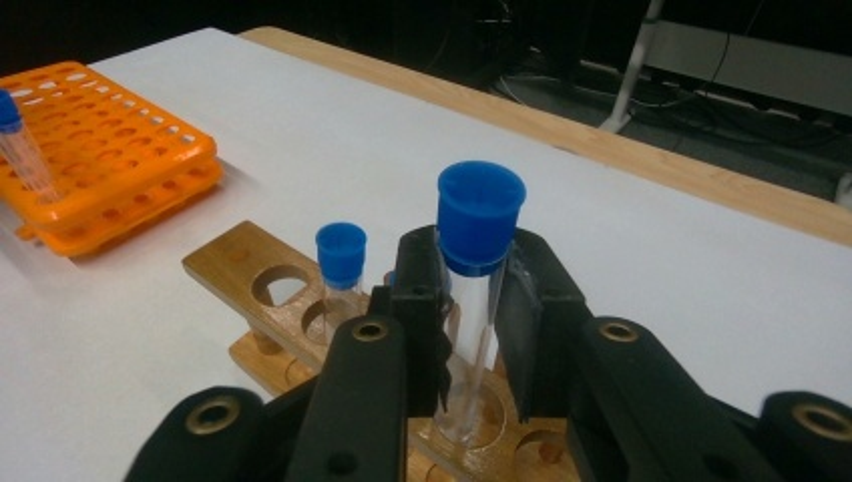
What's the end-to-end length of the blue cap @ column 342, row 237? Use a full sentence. End to end, the blue cap @ column 342, row 237 spans about 2.1 centimetres.
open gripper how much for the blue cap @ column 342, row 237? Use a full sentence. Edge to edge, the blue cap @ column 342, row 237 spans 1.4 centimetres.
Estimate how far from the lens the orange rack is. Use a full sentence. The depth of the orange rack is 31.0 centimetres.
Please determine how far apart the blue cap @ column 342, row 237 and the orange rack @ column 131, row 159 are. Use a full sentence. The estimated distance from the orange rack @ column 131, row 159 to the blue cap @ column 342, row 237 is 25.4 centimetres.
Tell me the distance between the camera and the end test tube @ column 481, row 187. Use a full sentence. The end test tube @ column 481, row 187 is at a depth of 6.8 centimetres.
